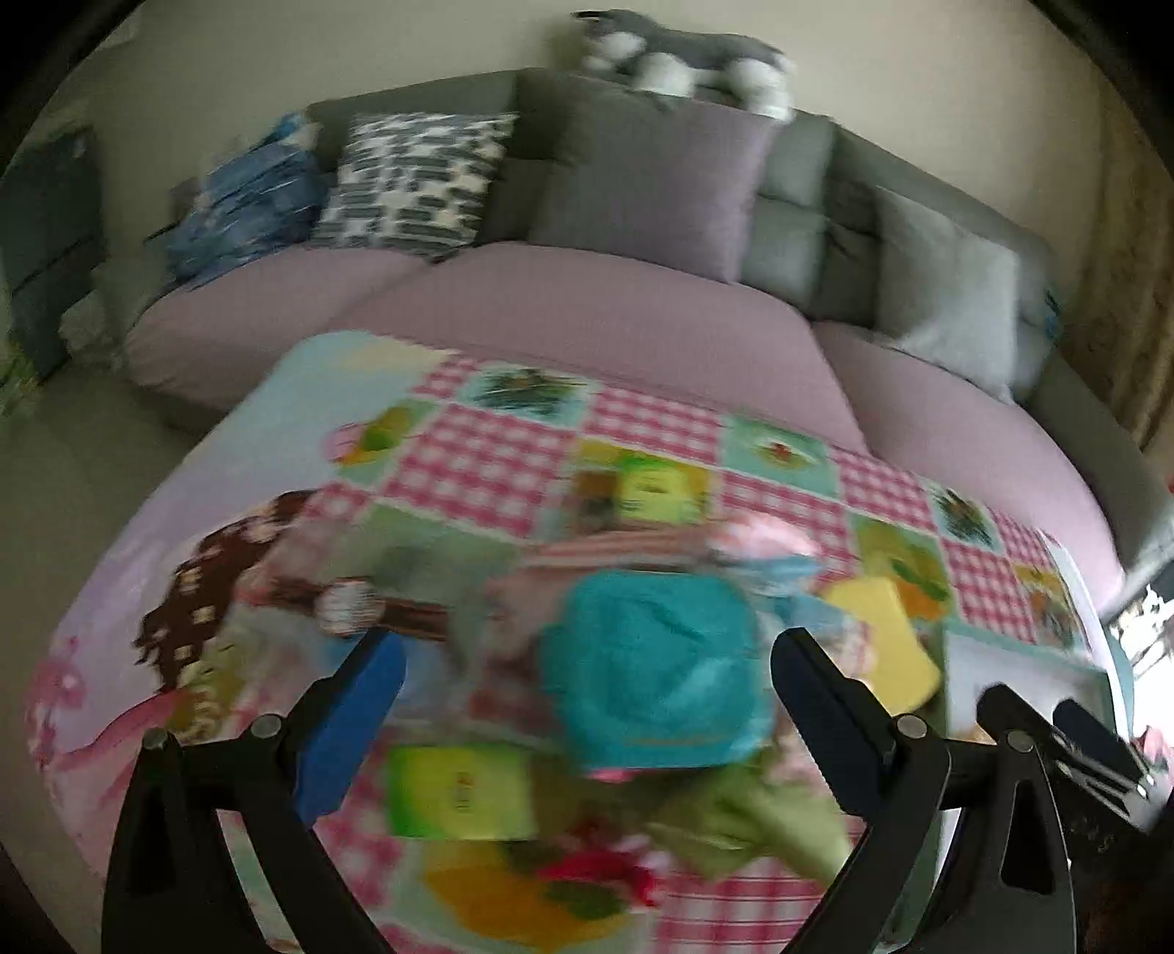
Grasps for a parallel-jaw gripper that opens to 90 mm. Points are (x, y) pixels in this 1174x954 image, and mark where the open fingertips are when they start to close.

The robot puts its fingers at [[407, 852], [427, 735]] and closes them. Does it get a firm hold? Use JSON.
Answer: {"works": true}

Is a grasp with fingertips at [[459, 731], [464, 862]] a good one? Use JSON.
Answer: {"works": true}

